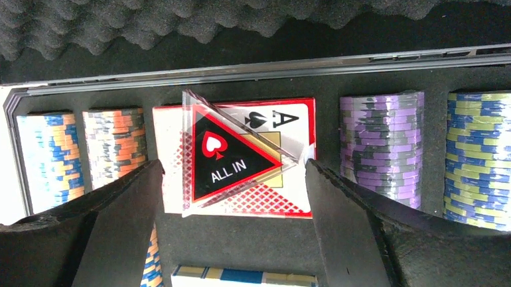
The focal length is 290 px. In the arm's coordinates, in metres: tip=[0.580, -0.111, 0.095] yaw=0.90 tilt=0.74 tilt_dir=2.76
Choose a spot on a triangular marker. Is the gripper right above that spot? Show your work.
Triangular marker: pixel (230, 160)
Spot straight below the gripper: (235, 178)
Gap right in the picture ≈ -0.002 m
Gap up in the picture ≈ 0.010 m
Picture right, in the arm's axes = (cos(yaw), sin(yaw)) = (cos(0.90), sin(0.90)) = (0.622, 0.783)
Picture up, in the arm's axes = (-sin(yaw), cos(yaw)) = (-0.783, 0.622)
Move = gap right × picture right + gap up × picture up = -0.002 × (0.622, 0.783) + 0.010 × (-0.783, 0.622) = (-0.009, 0.005) m
Target = tip + move = (0.580, -0.111) + (-0.009, 0.005) = (0.571, -0.106) m
Length of the move = √((-0.009)² + 0.005²) = 0.010 m
Lined up (within 0.02 m)? 0.010 < 0.02, so yes
